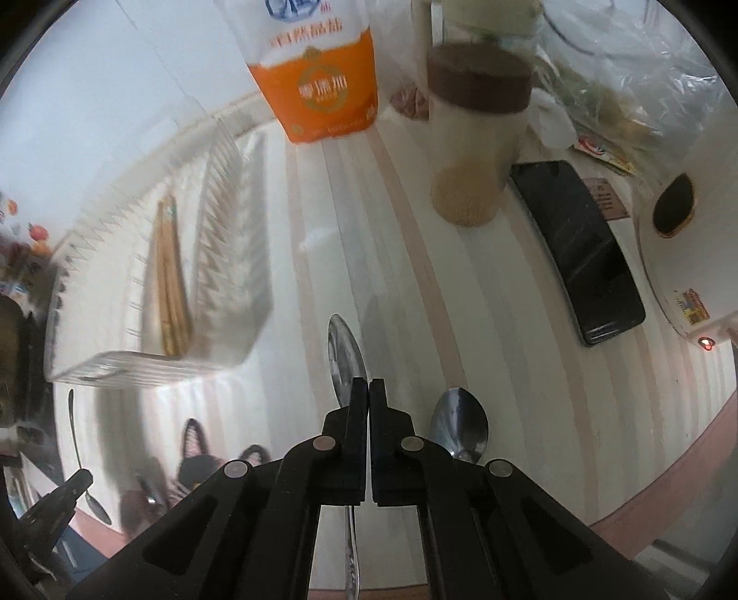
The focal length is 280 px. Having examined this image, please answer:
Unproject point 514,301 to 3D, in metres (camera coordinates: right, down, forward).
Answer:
(0.097, -0.009, 0.173)

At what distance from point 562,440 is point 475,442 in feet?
0.211

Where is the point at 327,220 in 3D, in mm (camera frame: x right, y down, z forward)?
(-33, -76, 219)

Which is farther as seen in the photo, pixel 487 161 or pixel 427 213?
pixel 427 213

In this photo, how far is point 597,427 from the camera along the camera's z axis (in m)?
0.133

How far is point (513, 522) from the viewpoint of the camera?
0.045 meters

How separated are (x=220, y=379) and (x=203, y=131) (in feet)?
0.952

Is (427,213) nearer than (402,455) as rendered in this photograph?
No

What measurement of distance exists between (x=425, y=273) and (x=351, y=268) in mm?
52

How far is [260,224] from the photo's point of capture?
23.2 cm

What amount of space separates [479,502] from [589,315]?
162mm

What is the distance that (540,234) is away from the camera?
7.20 inches

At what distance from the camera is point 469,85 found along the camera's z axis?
9.0 cm

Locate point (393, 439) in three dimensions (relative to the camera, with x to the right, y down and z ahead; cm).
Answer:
(0.8, 3.9, 8.3)

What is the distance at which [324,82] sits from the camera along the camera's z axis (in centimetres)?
18.8

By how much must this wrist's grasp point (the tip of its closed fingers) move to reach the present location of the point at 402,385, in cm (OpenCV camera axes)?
(2.0, 0.7, 4.2)

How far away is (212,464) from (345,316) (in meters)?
0.159

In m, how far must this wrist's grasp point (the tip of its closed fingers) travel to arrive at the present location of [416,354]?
0.056

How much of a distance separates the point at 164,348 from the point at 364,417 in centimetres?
21.7

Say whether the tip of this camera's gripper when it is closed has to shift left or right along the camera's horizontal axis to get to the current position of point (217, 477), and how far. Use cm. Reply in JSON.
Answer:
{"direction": "left", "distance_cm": 4.1}

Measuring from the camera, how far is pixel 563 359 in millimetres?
154

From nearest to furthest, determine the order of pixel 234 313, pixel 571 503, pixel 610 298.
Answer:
pixel 571 503 < pixel 610 298 < pixel 234 313

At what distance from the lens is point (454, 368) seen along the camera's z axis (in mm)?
168

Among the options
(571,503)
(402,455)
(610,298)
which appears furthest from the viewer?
(610,298)

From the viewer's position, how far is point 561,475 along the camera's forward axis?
13.1cm

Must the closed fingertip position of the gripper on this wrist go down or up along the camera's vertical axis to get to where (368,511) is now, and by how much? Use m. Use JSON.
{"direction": "down", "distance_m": 0.087}

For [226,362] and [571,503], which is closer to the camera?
[571,503]
